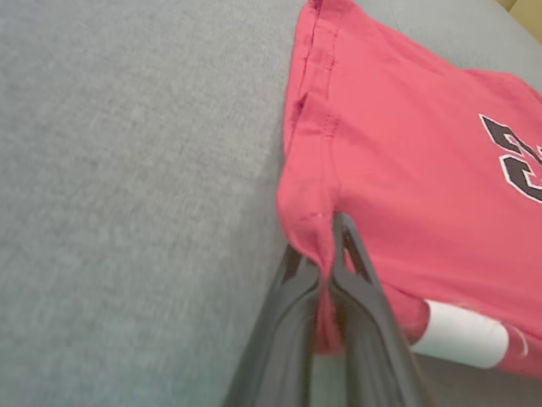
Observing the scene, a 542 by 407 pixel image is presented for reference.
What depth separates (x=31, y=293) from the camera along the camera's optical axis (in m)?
0.112

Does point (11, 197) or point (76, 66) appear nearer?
point (11, 197)

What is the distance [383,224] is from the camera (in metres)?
0.145

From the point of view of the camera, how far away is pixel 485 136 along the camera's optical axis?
0.798ft

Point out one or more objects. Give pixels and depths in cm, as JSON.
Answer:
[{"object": "red cloth", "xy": [448, 193], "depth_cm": 17.6}]

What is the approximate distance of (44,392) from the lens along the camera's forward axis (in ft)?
0.333

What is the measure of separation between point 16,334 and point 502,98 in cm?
35.7

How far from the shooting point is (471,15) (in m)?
0.737

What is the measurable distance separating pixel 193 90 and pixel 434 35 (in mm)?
533

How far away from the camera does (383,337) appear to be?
0.066 m

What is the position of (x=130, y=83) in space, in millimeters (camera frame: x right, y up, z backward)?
(-59, 51, -170)

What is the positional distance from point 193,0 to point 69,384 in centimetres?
21.9

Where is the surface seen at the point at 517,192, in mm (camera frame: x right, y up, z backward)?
(142, 6, -207)

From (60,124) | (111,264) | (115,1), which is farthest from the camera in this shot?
(115,1)

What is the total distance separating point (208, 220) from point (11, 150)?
0.066m

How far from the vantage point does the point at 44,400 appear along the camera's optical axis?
10.0 cm

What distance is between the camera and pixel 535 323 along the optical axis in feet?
0.419

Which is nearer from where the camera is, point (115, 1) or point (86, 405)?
point (86, 405)
